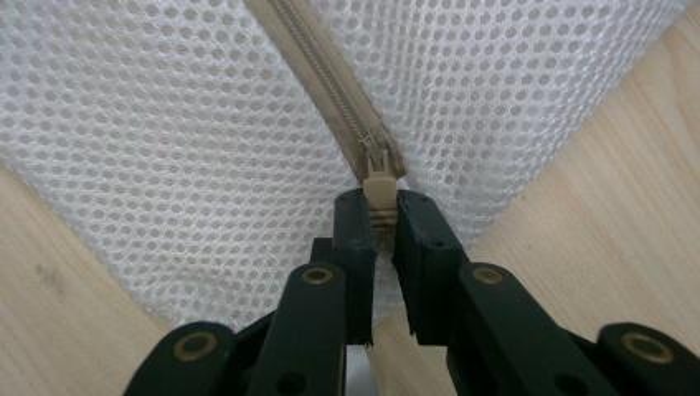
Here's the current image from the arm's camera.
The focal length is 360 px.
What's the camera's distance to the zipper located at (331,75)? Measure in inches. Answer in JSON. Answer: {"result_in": 4.5}
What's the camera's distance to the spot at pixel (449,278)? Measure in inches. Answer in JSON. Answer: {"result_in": 2.9}
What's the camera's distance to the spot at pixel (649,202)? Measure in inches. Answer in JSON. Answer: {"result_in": 5.3}
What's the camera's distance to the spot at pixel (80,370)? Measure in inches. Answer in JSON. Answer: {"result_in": 4.5}
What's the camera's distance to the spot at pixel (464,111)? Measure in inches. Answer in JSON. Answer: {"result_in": 4.2}
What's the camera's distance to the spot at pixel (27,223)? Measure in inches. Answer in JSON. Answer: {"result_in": 4.5}
